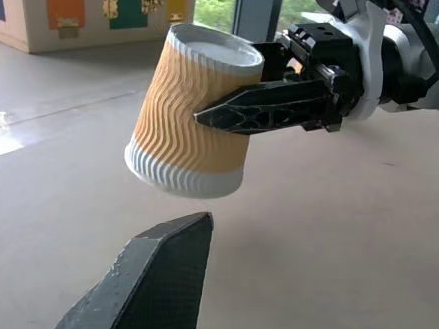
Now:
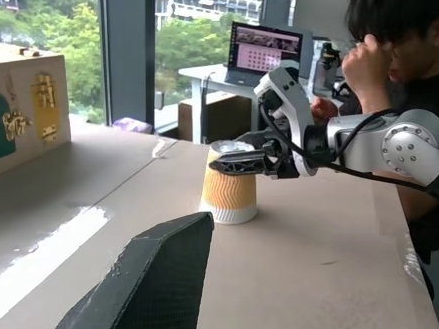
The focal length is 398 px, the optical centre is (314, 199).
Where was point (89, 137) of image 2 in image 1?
hidden
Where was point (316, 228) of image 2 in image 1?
[388, 138]
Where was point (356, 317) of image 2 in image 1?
[401, 204]
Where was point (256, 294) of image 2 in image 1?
[313, 164]
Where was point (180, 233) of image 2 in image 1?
on the gripper
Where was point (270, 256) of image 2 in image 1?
[336, 144]
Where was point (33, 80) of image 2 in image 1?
out of view
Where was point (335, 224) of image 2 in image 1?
[408, 141]
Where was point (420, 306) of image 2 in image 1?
out of view
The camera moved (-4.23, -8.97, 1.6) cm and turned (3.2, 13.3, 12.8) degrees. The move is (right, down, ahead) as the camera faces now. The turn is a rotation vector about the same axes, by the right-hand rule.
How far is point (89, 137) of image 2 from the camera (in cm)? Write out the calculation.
Same point in image 1: hidden, so can't triangulate
Depth ≈ 64.3 cm
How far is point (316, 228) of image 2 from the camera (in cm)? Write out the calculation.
Same point in image 1: (388, 138)
Lens distortion: small
With the camera's turn undone = (388, 138) rotated by (-3.2, -13.3, -12.8) degrees = (283, 157)
Shift in y = 157 − 228 = -71 px
Pixels from centre = 157 − 199 = -42 px
Depth = (focal length × move down − pixels from centre × move ahead) ÷ shift = (398 × (-8.97) − (-42) × 1.6) ÷ (-71) = (-3570.06 − (-67.2)) ÷ (-71) = -3502.86 ÷ (-71) = 49.3 cm
